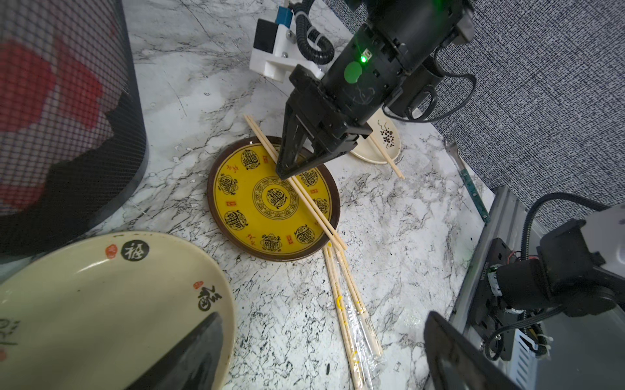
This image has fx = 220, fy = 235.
Say whether the arm needs to shift left or right to align with the yellow plate at (257, 209).

left

Camera distance of the yellow plate at (257, 209)?

23.8 cm

